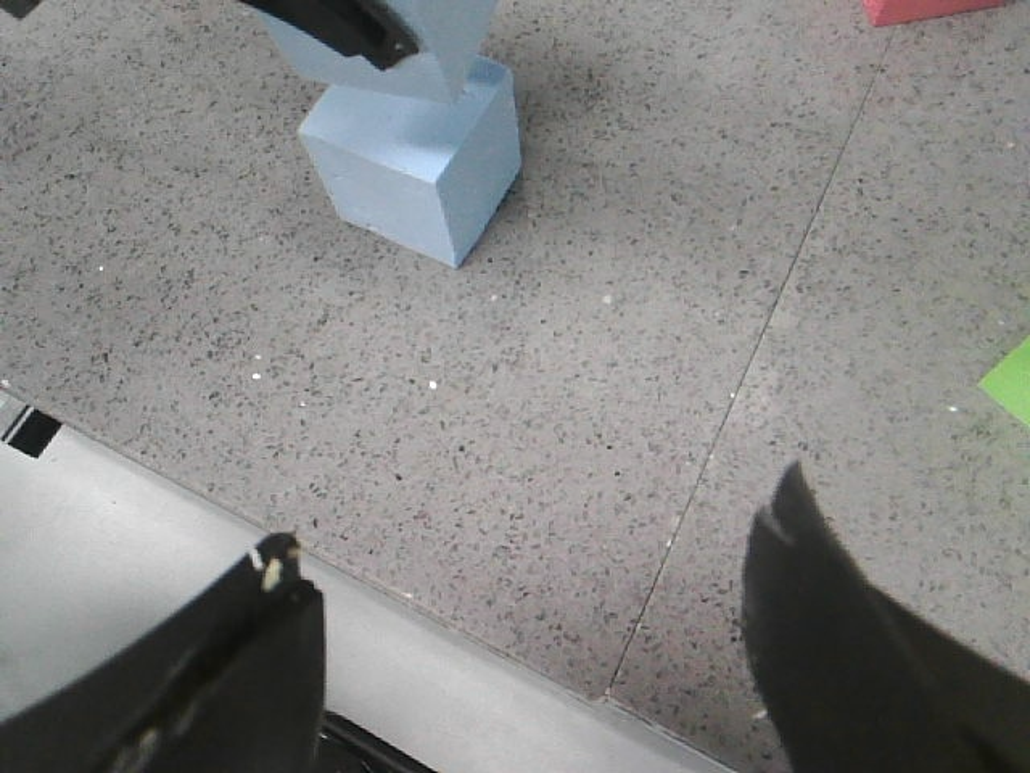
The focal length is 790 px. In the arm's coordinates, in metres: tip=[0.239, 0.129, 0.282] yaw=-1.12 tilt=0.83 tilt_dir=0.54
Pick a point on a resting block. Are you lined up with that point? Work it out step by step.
Resting block: at (422, 153)
Where the gripper would land if lowered vertically: (581, 692)
Error right in the picture ≈ -0.045 m
Error up in the picture ≈ 0.178 m
Picture right, in the arm's axes = (cos(yaw), sin(yaw)) = (cos(-1.12), sin(-1.12)) = (0.436, -0.900)
Picture up, in the arm's axes = (-sin(yaw), cos(yaw)) = (0.900, 0.436)
Move = error right * picture right + error up * picture up = -0.045 * (0.436, -0.900) + 0.178 * (0.900, 0.436) = (0.141, 0.118) m
Target = tip + move = (0.239, 0.129) + (0.141, 0.118) = (0.380, 0.247) m
Length of the move = sqrt(0.141^2 + 0.118^2) = 0.184 m
Lined up (within 0.02 m)? 0.184 >= 0.02, so no
